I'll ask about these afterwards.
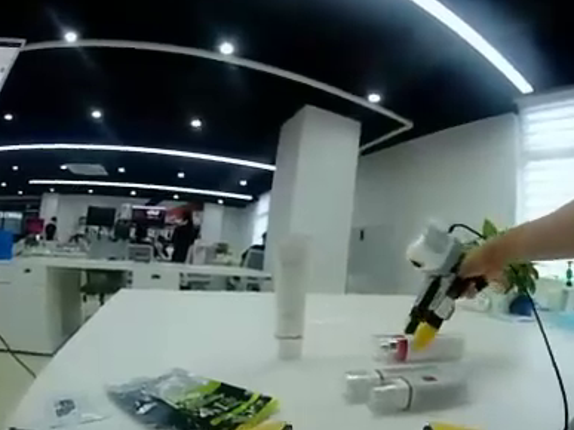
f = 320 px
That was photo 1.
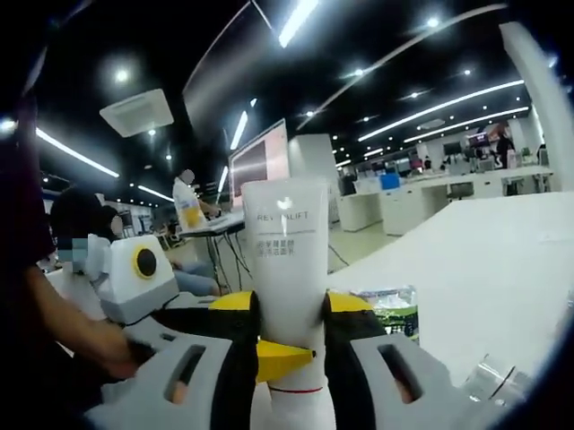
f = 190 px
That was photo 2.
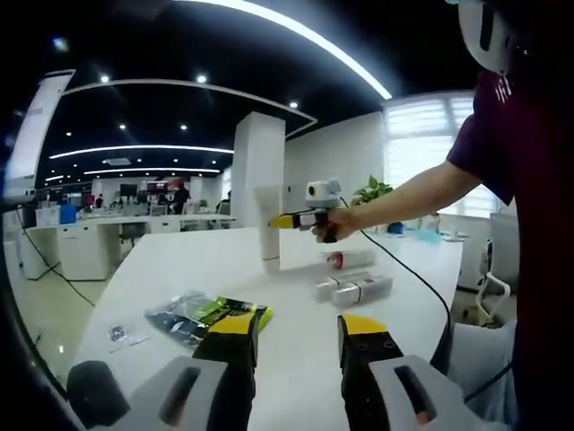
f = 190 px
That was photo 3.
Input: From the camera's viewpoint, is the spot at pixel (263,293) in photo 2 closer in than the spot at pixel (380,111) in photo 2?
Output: yes
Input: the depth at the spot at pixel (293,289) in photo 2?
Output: About 0.09 m.
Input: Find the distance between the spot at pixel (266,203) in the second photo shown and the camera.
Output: That's 0.09 m.
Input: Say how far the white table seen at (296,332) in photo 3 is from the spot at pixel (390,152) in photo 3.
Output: About 2.73 m apart.
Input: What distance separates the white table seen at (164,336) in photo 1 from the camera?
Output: I'd say 0.50 m.
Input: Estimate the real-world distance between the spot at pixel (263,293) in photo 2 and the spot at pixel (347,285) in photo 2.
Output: 0.29 m or so.
